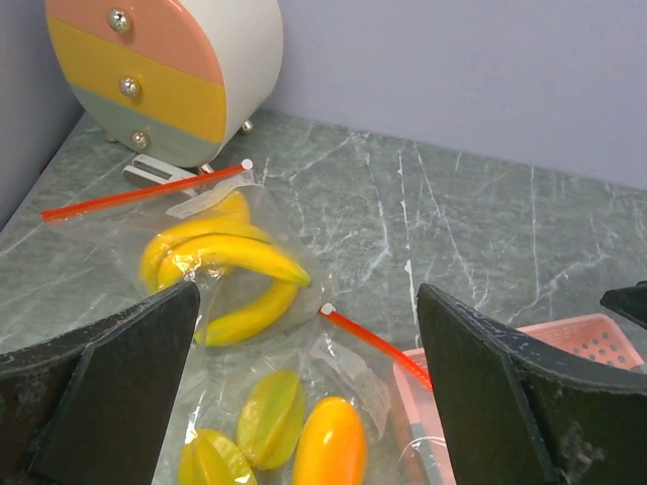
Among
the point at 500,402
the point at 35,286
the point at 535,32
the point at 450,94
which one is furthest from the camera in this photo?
the point at 450,94

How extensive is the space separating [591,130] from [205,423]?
0.762 meters

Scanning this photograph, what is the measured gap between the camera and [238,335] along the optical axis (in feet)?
1.394

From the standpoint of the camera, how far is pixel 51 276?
44.2 centimetres

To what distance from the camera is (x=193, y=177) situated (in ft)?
1.747

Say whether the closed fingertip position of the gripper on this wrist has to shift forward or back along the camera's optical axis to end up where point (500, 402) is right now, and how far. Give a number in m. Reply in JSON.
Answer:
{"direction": "back", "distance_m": 0.078}

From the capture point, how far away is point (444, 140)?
0.726 m

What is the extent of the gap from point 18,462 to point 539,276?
2.132 ft

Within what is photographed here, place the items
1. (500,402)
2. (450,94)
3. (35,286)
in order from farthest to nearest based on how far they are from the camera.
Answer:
(450,94) → (35,286) → (500,402)

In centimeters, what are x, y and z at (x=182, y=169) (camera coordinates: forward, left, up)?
(55.5, 19.7, 10.7)

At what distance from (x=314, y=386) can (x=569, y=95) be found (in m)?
0.607

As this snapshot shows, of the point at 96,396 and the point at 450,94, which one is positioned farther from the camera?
the point at 450,94

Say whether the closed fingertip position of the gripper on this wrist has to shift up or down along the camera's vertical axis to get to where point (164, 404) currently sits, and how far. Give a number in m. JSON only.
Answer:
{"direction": "down", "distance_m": 0.031}

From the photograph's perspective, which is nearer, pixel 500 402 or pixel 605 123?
pixel 500 402

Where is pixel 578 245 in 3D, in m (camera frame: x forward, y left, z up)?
(0.654, -0.428, 0.000)

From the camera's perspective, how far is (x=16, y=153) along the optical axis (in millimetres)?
503

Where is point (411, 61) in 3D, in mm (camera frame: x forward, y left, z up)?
(607, -138, 284)

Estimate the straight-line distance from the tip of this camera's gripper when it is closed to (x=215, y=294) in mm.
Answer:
280

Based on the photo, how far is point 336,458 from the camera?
1.135 ft

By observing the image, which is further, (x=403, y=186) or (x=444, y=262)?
(x=403, y=186)

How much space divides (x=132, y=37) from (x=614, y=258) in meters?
0.766

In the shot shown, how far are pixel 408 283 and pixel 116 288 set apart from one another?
36.3 cm

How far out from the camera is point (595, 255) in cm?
64.8

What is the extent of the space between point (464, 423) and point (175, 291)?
96 mm

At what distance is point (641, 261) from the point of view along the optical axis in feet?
2.176

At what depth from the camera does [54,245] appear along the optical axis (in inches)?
18.31

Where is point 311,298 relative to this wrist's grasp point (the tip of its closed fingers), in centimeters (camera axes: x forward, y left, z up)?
(34.4, 1.5, -4.8)
